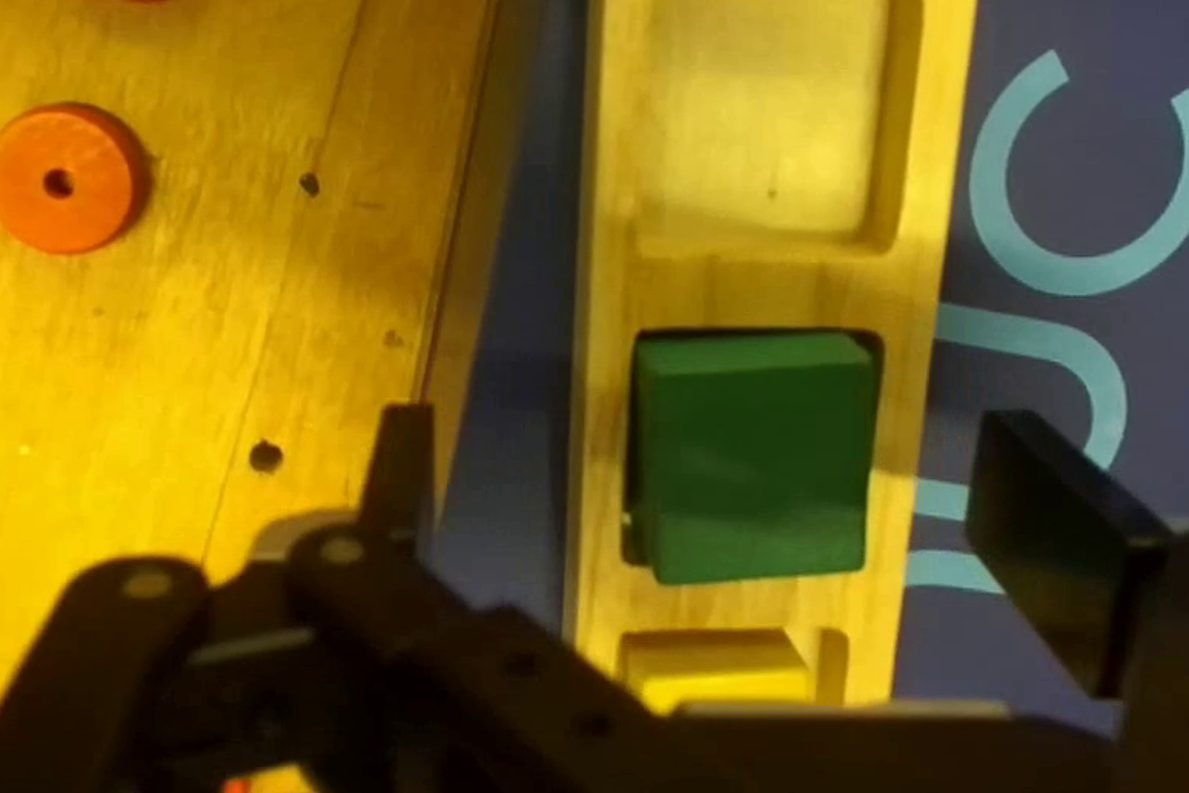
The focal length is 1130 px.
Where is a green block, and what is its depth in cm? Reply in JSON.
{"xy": [751, 401], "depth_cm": 16.4}
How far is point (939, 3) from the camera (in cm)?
16.0
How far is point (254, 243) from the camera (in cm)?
29.7
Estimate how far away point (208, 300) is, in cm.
30.0
